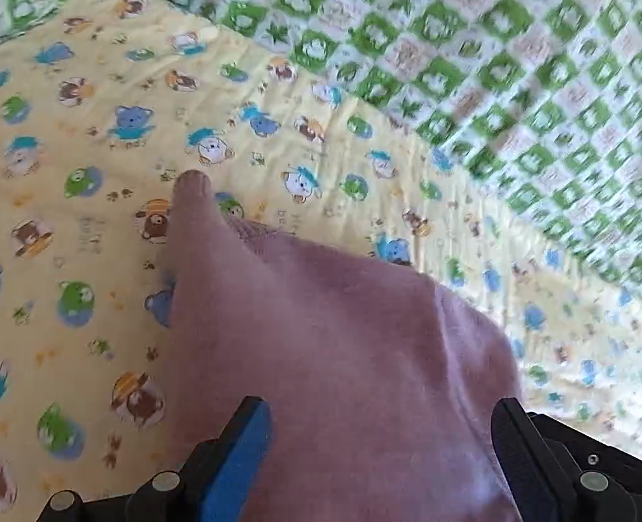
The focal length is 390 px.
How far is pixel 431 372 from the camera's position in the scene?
0.234m

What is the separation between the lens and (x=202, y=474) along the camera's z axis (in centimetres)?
7.7

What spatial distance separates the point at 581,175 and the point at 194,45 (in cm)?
50.5

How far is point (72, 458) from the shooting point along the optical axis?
6.25 inches

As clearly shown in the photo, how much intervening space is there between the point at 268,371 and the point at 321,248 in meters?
0.099

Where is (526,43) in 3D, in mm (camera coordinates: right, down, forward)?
(207, -242, 331)

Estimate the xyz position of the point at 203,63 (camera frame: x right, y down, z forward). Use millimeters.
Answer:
(-118, -188, 330)

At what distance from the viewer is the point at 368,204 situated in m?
0.357

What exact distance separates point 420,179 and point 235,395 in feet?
1.035

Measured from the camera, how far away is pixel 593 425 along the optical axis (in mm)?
388

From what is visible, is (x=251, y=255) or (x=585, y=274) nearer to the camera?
(x=251, y=255)

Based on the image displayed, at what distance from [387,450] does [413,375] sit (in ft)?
0.176

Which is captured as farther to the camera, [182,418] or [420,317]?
[420,317]

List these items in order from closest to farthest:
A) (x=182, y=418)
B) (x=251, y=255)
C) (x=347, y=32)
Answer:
(x=182, y=418) → (x=251, y=255) → (x=347, y=32)

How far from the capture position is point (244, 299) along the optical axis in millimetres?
204

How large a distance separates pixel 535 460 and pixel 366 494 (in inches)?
4.93

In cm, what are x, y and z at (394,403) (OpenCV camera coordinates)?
(4.1, 8.1, 21.0)

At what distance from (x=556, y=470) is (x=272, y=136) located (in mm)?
326

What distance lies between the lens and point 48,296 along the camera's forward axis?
196mm

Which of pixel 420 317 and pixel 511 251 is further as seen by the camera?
pixel 511 251

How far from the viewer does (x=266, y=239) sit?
25.0 cm

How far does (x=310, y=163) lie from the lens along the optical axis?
1.129 feet

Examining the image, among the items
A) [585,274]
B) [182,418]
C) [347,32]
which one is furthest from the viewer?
[585,274]
